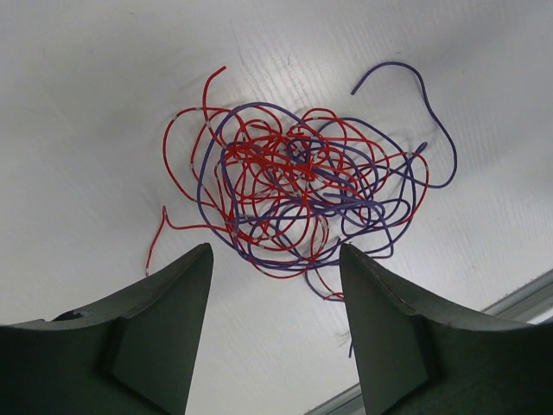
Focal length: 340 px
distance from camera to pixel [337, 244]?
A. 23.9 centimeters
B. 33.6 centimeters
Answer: A
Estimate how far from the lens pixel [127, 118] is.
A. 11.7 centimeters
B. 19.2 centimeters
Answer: B
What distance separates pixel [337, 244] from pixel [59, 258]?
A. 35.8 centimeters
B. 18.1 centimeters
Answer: B
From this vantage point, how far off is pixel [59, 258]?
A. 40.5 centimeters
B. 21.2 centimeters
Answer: B
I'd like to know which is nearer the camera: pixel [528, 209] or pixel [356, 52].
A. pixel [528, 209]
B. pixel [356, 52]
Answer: B
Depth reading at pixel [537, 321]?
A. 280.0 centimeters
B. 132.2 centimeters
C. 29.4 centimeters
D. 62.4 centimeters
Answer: C
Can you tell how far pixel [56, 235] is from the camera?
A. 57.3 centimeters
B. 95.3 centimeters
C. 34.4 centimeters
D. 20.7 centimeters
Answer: D
